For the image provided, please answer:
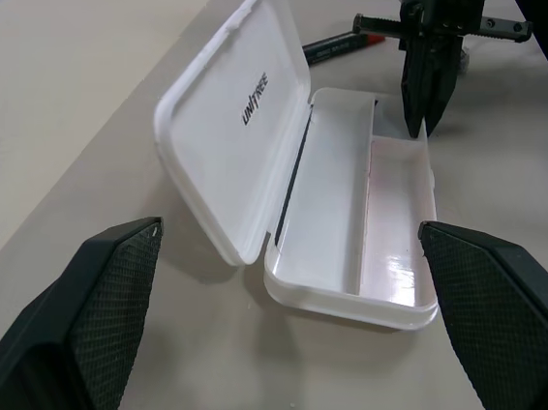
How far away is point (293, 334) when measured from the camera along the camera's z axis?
0.183 metres

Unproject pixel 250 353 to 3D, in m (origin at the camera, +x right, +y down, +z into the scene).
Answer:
(-0.011, 0.070, 0.177)

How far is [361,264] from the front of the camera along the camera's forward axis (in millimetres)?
199

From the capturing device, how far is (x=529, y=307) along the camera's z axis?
64mm

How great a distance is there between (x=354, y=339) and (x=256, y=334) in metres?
0.047

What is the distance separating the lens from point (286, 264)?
0.683 ft

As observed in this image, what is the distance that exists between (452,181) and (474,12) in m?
0.109

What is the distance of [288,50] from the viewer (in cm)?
28.7

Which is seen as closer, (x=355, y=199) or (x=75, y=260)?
(x=75, y=260)

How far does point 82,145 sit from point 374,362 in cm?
27.7

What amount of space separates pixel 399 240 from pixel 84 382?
186mm

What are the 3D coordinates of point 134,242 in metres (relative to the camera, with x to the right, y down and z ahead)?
(-0.030, 0.008, 0.082)

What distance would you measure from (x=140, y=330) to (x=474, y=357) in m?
0.071

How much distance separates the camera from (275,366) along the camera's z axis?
172 millimetres

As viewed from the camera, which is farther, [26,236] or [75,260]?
[26,236]

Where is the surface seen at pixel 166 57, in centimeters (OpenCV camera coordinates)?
(-11.7, -16.0, 41.1)

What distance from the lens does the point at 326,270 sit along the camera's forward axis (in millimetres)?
205

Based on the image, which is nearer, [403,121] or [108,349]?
[108,349]

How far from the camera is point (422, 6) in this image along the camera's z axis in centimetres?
25.5

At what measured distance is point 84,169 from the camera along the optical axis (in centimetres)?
29.3

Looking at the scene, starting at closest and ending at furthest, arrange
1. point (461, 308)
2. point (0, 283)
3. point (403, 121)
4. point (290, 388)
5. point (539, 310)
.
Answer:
point (539, 310) < point (461, 308) < point (290, 388) < point (0, 283) < point (403, 121)

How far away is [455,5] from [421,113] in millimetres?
70

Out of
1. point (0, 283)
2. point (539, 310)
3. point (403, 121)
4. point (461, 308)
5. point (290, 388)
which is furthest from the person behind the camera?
point (403, 121)
